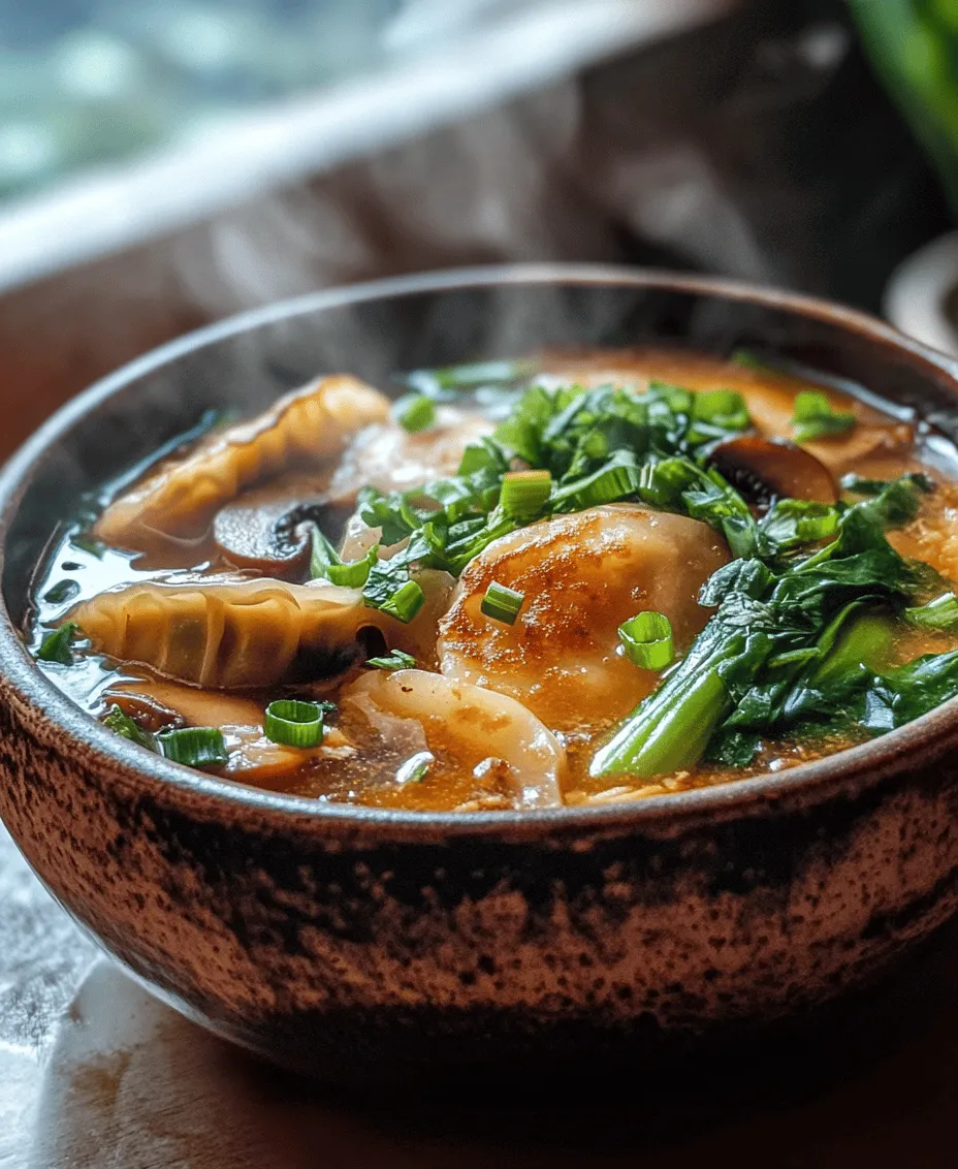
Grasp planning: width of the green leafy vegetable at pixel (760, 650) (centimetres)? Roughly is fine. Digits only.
3
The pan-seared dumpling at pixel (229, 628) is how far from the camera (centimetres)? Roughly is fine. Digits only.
38
